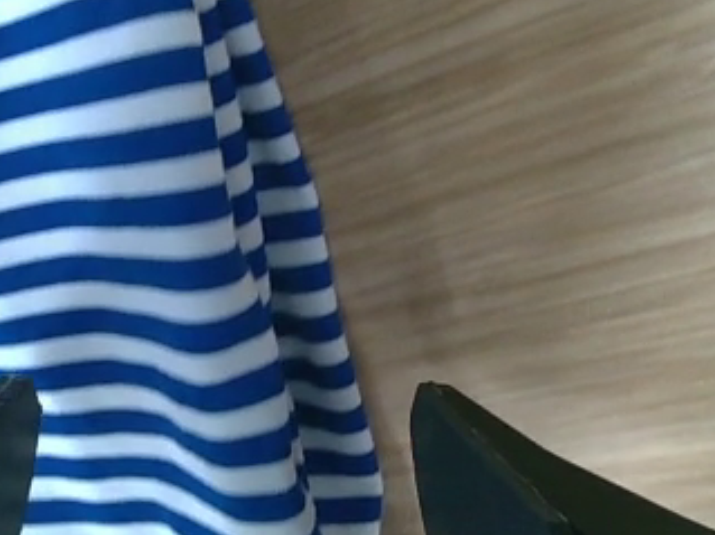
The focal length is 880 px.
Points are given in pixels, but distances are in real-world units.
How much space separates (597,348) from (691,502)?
0.110 ft

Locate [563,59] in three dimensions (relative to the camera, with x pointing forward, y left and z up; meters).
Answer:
(0.138, -0.030, 0.031)

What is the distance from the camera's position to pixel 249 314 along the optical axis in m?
0.133

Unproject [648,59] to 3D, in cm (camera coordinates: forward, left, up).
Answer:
(13.5, -4.2, 3.0)

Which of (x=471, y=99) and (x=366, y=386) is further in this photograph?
(x=366, y=386)

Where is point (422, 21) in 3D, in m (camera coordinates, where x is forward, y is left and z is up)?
(0.140, -0.010, 0.038)

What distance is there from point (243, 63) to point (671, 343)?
83 millimetres

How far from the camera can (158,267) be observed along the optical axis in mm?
134

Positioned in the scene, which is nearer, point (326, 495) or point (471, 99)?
point (471, 99)

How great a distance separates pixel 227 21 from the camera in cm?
14.0

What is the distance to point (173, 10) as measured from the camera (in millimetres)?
122

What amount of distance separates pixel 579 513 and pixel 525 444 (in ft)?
0.079

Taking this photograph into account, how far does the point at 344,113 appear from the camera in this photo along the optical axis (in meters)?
0.149

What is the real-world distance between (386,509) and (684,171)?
86 mm

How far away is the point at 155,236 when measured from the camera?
132 millimetres

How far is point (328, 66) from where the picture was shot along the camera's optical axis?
0.147 metres

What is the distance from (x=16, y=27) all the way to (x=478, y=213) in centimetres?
7.9

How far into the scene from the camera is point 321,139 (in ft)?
0.498

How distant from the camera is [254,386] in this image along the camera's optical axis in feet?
0.444

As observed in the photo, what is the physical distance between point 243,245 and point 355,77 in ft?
0.109
